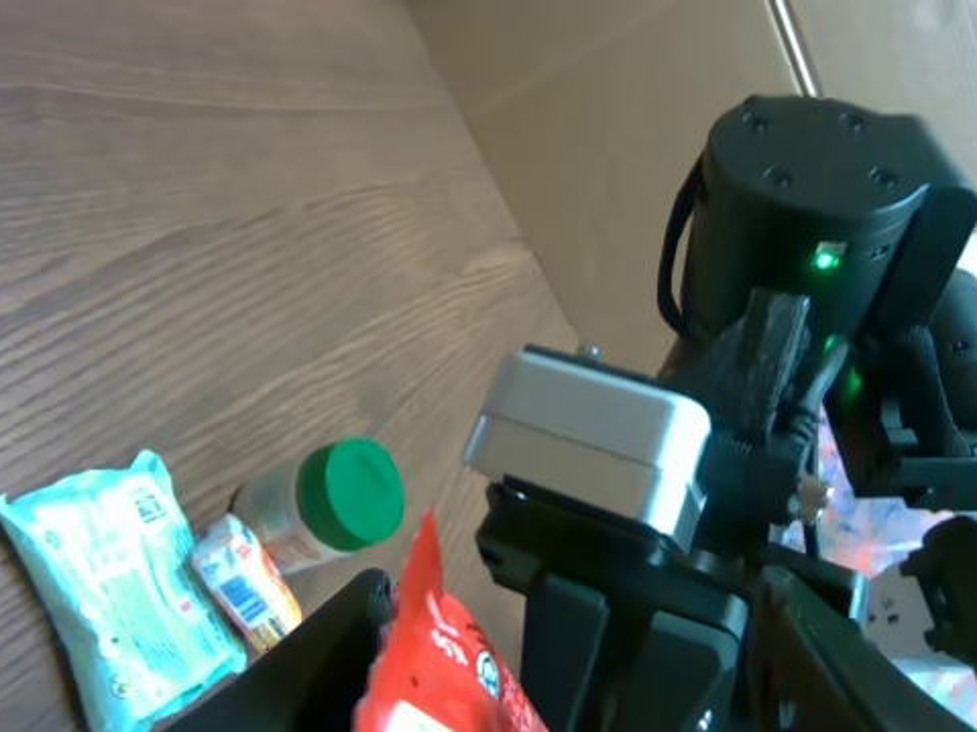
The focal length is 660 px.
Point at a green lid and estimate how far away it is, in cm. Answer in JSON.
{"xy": [351, 480], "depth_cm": 38.6}
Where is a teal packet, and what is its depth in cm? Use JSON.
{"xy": [98, 529], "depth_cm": 31.7}
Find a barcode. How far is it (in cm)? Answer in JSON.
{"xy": [247, 602], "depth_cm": 34.5}
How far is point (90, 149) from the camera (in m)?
0.41
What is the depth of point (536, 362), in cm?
12.5
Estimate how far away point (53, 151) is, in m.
0.39
